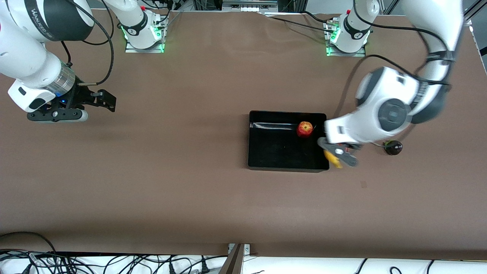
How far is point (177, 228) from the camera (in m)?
0.986
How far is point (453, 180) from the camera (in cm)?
104.8
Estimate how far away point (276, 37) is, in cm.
126.5
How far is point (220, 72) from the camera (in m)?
1.221
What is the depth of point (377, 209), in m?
1.011
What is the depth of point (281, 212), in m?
1.011
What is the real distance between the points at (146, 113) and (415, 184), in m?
1.219
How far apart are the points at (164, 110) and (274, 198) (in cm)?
64.2
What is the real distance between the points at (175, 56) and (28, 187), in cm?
85.9
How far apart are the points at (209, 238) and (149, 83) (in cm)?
76.2
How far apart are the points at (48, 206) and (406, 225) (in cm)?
145.4
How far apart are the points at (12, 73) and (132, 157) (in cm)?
66.0
